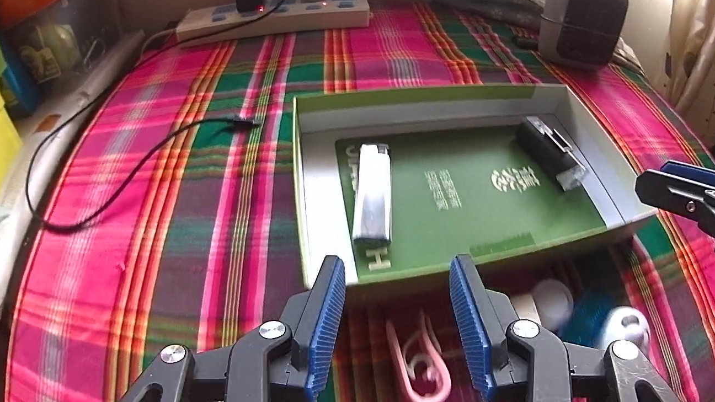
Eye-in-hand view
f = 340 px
The white power strip, compared to the shallow green-rimmed box at pixel [467, 191], appears on the left side in the image.
the depth move for the silver lighter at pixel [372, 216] to reach the white power strip, relative to the camera, is farther
Relative to the shallow green-rimmed box at pixel [467, 191], the white power strip in camera depth is farther.
Sliding the silver lighter over to the white power strip would move it in the image in this vertical direction: up.
The way the shallow green-rimmed box at pixel [467, 191] must go, vertically in the frame, to land at the white power strip is up.
